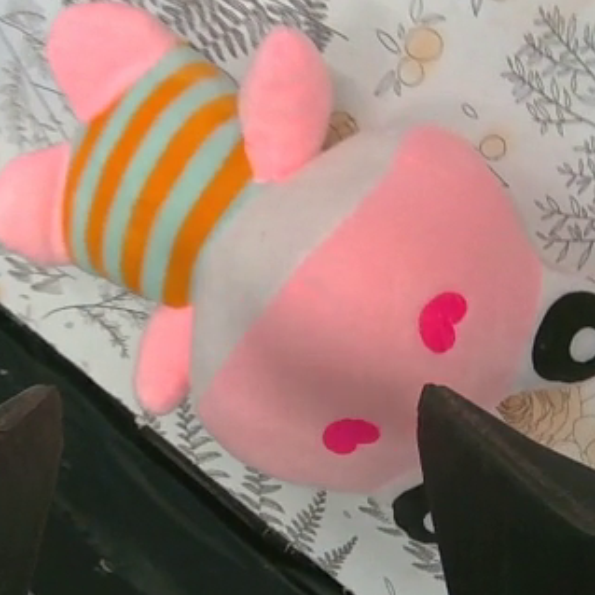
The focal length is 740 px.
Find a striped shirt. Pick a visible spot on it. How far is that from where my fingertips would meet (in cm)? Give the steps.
Where the fingertips would meet: at (238, 404), depth: about 14.9 cm
Striped shirt: at (159, 172), depth: about 23.2 cm
Forward = object depth - fingertip depth = 23.2 - 14.9 = 8.3 cm
Right of the fingertips: about -2.6 cm
Down from the fingertips: about -6.3 cm
Straight-line distance = sqrt(forward^2 + right^2 + down^2) = sqrt(8.3^2 + (-2.6)^2 + (-6.3)^2) = 10.7 cm
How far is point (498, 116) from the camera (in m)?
0.244
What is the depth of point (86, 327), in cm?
34.4
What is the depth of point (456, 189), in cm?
19.8
